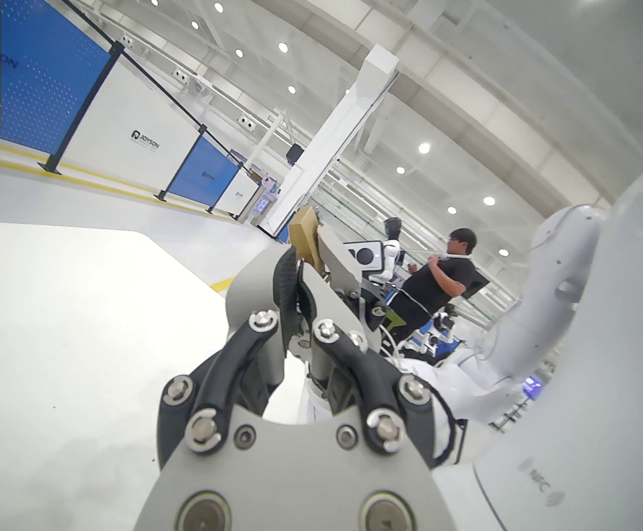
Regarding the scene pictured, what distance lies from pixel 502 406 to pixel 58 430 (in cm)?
62.8

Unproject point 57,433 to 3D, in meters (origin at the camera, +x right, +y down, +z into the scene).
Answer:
(-0.236, 0.158, 0.204)

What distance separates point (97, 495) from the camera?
18.8cm

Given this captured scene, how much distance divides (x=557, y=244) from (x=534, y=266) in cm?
5.4

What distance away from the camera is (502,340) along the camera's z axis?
40.6 centimetres

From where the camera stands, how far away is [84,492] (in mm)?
182

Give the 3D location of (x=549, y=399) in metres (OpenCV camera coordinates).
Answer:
(0.313, 0.166, 0.280)

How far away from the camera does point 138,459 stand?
239 millimetres

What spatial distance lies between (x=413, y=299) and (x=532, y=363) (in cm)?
166.1

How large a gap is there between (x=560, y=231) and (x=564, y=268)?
0.069 metres

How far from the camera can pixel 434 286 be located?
6.262 feet

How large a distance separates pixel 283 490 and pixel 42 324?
39.2 cm

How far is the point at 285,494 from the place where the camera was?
0.058 meters

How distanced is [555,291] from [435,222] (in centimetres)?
757.6

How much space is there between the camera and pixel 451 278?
71.77 inches

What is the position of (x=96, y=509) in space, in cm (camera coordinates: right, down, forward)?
(-18.0, 20.8, 17.8)

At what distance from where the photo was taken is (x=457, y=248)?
6.308 feet

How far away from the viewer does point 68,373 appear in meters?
0.255
